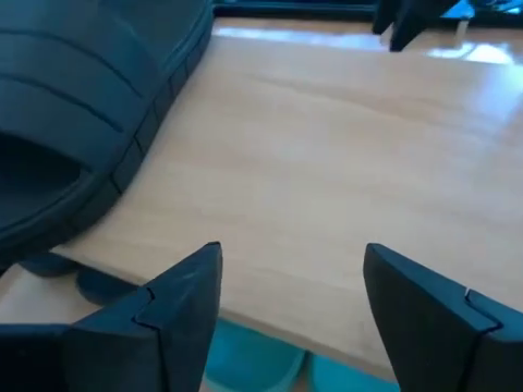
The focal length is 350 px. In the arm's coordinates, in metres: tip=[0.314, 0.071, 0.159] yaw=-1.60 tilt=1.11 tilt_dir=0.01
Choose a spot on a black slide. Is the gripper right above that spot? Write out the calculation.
Black slide: at (32, 131)
Spot straight below the gripper: (296, 297)
Offset right in the image ≈ -0.099 m
Offset up in the image ≈ 0.052 m
Image right, in the arm's axes = (cos(yaw), sin(yaw)) = (cos(-1.60), sin(-1.60)) = (-0.029, -1.000)
Image up, in the arm's axes = (-sin(yaw), cos(yaw)) = (1.000, -0.029)
Move = offset right × image right + offset up × image up = -0.099 × (-0.029, -1.000) + 0.052 × (1.000, -0.029) = (0.055, 0.097) m
Goal = tip + move = (0.314, 0.071) + (0.055, 0.097) = (0.369, 0.168) m
Distance to move = √(0.055² + 0.097²) = 0.112 m
Lined up (within 0.02 m)? 0.112 ≥ 0.02, so no
